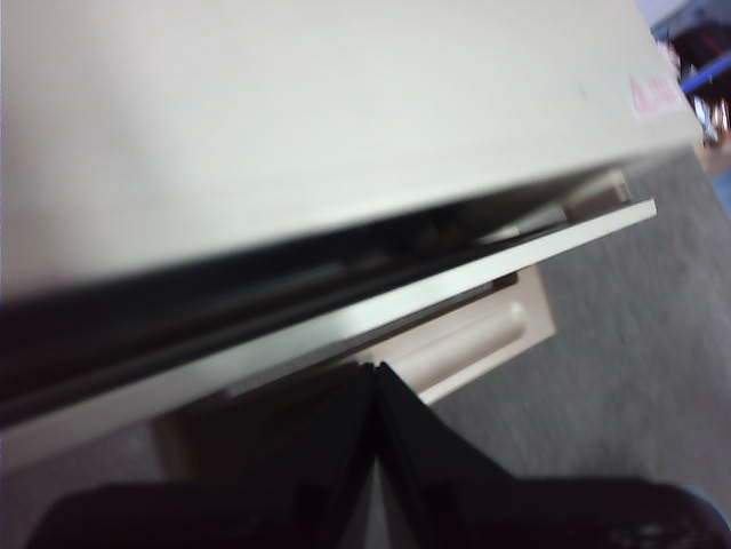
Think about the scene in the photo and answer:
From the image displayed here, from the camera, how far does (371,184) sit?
13.4 cm

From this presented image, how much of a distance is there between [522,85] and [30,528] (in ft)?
0.927

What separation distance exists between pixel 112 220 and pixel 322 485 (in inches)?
2.49

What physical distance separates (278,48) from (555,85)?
0.363ft

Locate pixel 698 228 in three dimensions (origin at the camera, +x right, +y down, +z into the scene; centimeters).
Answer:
(40.5, -5.9, 65.1)

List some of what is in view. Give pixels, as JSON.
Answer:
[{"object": "handle", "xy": [468, 339]}]

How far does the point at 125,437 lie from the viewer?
266 mm

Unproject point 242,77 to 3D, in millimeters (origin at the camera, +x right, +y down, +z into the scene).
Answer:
(-31, -48, 125)

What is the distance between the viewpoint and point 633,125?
0.698 ft

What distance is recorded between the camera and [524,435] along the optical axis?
1.318 feet

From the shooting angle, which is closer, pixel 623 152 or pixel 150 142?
pixel 150 142

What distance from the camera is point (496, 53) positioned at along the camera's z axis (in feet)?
0.597

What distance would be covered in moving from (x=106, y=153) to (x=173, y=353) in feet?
0.155

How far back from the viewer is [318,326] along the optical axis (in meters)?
0.130

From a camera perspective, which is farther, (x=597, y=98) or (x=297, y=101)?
(x=597, y=98)

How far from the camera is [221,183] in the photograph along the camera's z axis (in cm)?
11.3

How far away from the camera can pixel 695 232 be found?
0.641 m

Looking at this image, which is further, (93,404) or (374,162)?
(374,162)
